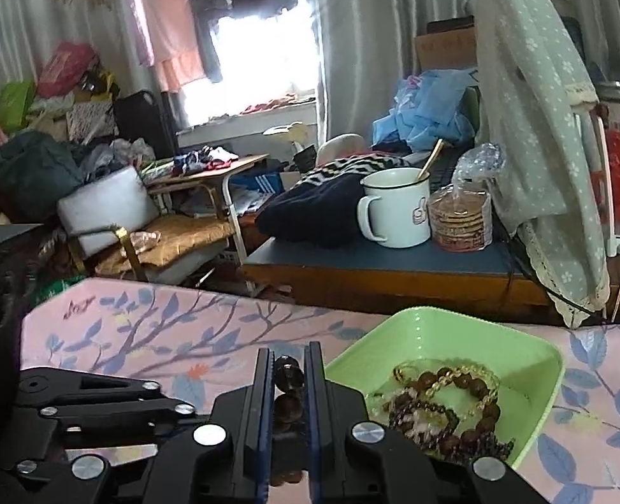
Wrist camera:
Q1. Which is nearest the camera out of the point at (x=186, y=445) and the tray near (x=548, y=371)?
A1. The point at (x=186, y=445)

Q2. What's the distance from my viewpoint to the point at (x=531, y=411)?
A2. 26.5 centimetres

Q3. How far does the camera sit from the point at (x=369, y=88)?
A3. 150.4 centimetres

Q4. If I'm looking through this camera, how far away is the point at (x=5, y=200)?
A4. 133.5 centimetres

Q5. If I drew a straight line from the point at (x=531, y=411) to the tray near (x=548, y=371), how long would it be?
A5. 3.5 centimetres

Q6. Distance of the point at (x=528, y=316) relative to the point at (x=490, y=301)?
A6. 5.0 centimetres

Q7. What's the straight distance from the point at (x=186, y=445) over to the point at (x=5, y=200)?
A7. 184.4 centimetres

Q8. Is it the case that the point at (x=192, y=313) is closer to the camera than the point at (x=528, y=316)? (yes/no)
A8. No

